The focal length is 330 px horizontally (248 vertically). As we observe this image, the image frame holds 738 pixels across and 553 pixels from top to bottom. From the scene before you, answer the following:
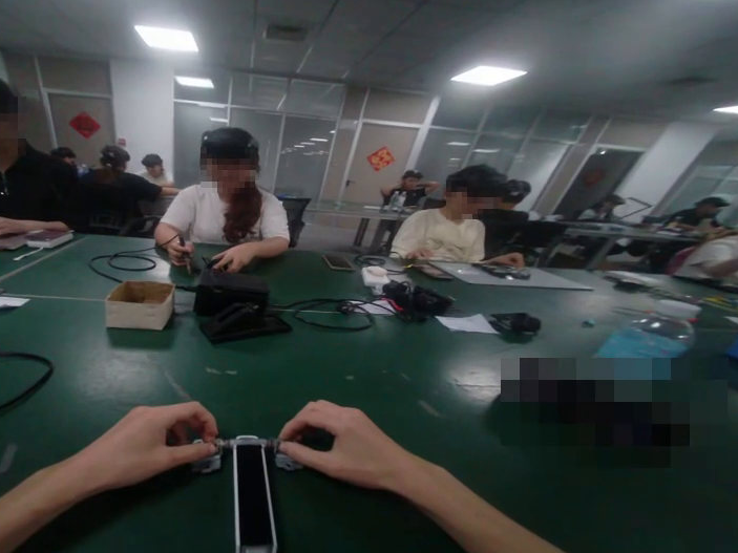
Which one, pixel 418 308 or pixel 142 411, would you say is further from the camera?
pixel 418 308

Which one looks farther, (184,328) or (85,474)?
(184,328)

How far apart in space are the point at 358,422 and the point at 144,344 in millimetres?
355

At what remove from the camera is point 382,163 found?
16.430 feet

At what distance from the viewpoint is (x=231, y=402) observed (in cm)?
36.8

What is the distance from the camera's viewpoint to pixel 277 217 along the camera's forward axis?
3.618 ft

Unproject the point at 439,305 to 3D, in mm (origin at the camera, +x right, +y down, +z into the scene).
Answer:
(145, 86, 822)

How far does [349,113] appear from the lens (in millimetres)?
4557

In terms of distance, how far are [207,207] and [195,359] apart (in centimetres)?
81.4

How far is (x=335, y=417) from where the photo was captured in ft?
1.021

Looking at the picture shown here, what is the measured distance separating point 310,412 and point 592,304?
3.313 feet

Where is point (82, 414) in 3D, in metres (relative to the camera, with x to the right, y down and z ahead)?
(-0.300, 0.199, 0.273)

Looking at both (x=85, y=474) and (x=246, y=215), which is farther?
(x=246, y=215)

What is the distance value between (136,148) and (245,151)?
3314 mm

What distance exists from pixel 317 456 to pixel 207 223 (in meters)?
0.992

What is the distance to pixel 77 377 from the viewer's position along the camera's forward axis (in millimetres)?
320

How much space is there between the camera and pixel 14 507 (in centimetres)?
14.1

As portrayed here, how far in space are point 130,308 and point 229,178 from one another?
2.433 ft

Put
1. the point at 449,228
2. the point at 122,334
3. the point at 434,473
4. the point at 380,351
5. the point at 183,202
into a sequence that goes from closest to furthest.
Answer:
the point at 434,473 < the point at 122,334 < the point at 380,351 < the point at 183,202 < the point at 449,228

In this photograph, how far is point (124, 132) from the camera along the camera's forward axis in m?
3.074

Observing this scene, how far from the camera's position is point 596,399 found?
1.645ft

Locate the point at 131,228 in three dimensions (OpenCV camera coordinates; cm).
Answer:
(-152.6, -44.3, 188.7)

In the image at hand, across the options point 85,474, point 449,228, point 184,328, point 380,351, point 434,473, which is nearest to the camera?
point 85,474
